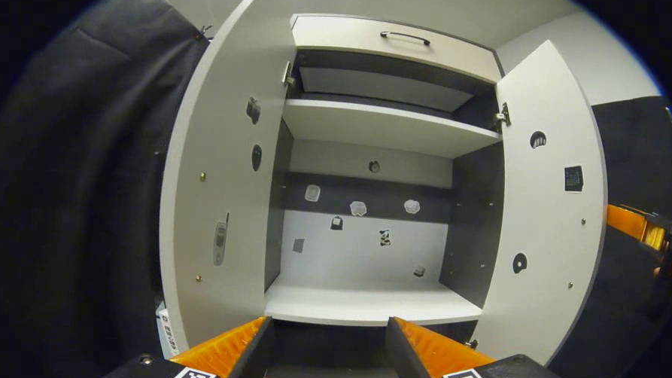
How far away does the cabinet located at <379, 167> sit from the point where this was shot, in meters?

0.677 m.

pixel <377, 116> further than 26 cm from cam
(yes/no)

Yes.

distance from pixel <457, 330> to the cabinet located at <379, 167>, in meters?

0.538 m.

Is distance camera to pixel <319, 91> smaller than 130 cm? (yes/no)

Yes.

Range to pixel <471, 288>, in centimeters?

45.0 cm.

